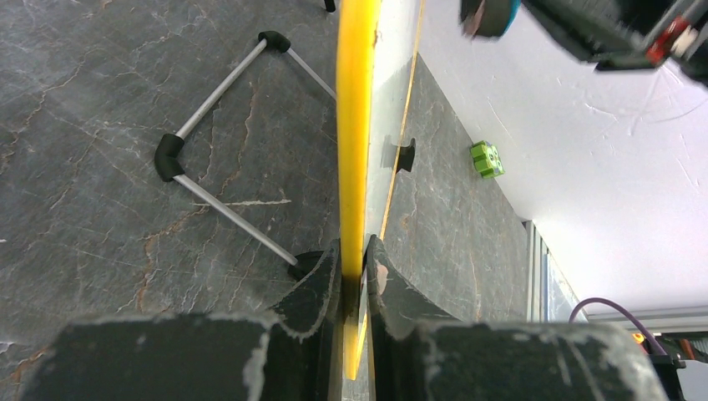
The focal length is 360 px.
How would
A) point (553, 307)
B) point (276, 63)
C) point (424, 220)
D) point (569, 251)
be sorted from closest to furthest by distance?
point (276, 63) < point (424, 220) < point (553, 307) < point (569, 251)

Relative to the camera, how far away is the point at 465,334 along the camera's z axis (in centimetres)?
3.3

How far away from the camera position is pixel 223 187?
0.698 feet

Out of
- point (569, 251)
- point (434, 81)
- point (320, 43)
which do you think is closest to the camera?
point (320, 43)

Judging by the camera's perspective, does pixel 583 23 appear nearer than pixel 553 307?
Yes

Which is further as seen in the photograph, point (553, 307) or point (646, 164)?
point (553, 307)

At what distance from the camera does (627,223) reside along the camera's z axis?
0.59 meters

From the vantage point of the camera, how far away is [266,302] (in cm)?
21.1

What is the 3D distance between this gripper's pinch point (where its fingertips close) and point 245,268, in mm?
89

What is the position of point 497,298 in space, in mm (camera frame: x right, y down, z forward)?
(172, 121, 450)

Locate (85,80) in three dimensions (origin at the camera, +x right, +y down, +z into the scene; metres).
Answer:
(-0.133, -0.059, 0.173)

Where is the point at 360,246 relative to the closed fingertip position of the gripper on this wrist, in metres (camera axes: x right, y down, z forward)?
(0.002, -0.007, -0.057)

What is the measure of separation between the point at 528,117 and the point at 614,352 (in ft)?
1.86

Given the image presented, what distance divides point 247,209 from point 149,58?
10.1cm

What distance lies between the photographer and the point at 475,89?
532 millimetres

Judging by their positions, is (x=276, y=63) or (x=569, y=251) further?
(x=569, y=251)

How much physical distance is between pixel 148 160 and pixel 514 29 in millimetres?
467

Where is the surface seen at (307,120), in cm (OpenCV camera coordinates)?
(-4.1, -6.4, 28.4)

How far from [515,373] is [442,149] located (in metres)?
0.44

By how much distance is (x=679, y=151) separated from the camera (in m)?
0.49

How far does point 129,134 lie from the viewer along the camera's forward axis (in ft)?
0.59

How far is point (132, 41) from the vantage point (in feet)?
0.65

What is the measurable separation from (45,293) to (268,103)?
169mm

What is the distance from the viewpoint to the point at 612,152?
0.53 meters

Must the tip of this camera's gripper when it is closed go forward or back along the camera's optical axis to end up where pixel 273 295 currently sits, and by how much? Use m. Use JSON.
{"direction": "forward", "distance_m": 0.067}

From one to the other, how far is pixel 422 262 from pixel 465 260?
0.09 m

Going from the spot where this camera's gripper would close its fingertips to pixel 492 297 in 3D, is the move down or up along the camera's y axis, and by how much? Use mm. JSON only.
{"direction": "down", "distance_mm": 99}
